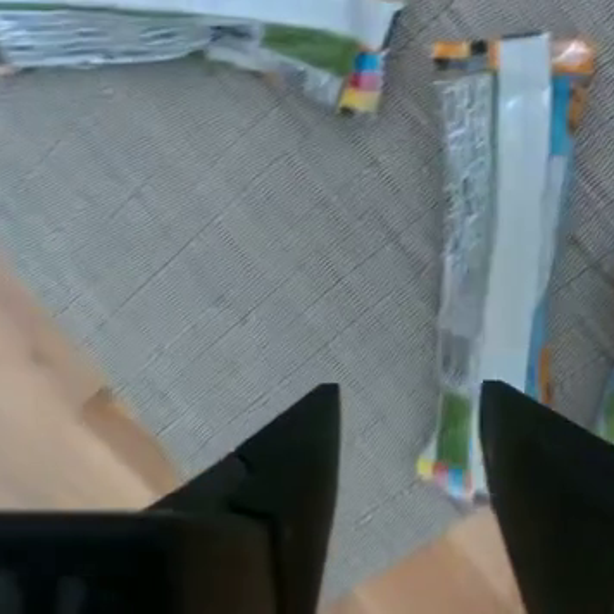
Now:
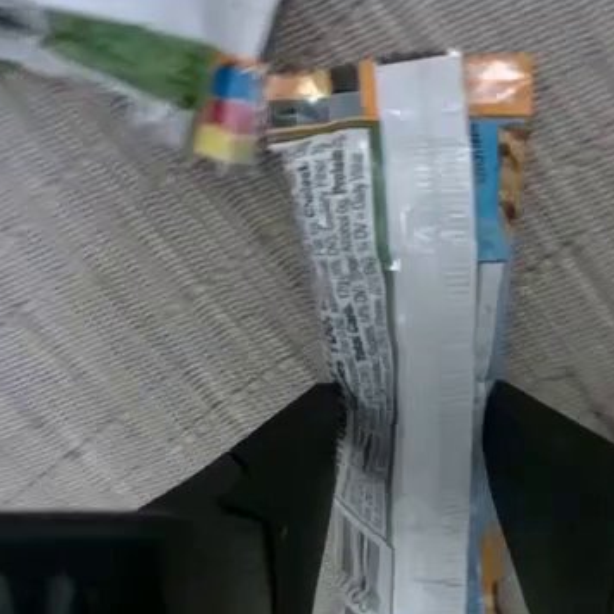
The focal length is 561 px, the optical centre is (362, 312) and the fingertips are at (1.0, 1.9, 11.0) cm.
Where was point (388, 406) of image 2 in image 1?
[483, 245]
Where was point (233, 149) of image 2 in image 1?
[365, 101]
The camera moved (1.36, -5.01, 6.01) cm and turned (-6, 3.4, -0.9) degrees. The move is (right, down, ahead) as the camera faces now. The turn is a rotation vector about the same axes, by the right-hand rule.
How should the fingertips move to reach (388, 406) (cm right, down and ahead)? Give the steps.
Same point in image 1: (483, 245)
Lens distortion: small
With the camera's turn undone = (483, 245) rotated by (6, -3.4, 0.9) degrees = (452, 187)
Parallax in y = 187 - 406 = -219 px
Pixels from centre = 187 - 312 = -125 px
Depth = (focal length × move down - pixels from centre × move ahead) / parallax = (561 × (-5.01) - (-125) × 6.01) / (-219) = (-2810.61 - (-751.25)) / (-219) = -2059.36 / (-219) = 9.4 cm
Right of the camera = (x - centre x) × depth / focal length = (388 - 362) × 9.4 / 561 = 0.4 cm
Down from the camera = (y - centre y) × depth / focal length = (406 - 312) × 9.4 / 561 = 1.6 cm
From the fingertips = (right, down, depth) - fingertips = (0.4, 1.6, 9.4) - (1.0, 1.9, 11.0) = (-0.6, -0.3, -1.6) cm
If I closed now, would that point be between the fingertips? yes
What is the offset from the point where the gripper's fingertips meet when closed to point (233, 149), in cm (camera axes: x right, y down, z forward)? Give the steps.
Same point in image 1: (365, 101)
Lens distortion: small
With the camera's turn undone = (365, 101) rotated by (6, -3.4, 0.9) degrees = (335, 30)
Parallax in y = 30 - 149 = -119 px
Pixels from centre = 30 - 312 = -282 px
Depth = (focal length × move down - pixels from centre × move ahead) / parallax = (561 × (-5.01) - (-282) × 6.01) / (-119) = (-2810.61 - (-1694.82)) / (-119) = -1115.79 / (-119) = 9.4 cm
Right of the camera = (x - centre x) × depth / focal length = (233 - 362) × 9.4 / 561 = -2.2 cm
Down from the camera = (y - centre y) × depth / focal length = (149 - 312) × 9.4 / 561 = -2.7 cm
From the fingertips = (right, down, depth) - fingertips = (-2.2, -2.7, 9.4) - (1.0, 1.9, 11.0) = (-3.2, -4.6, -1.6) cm
If I closed now, would that point be between the fingertips? no
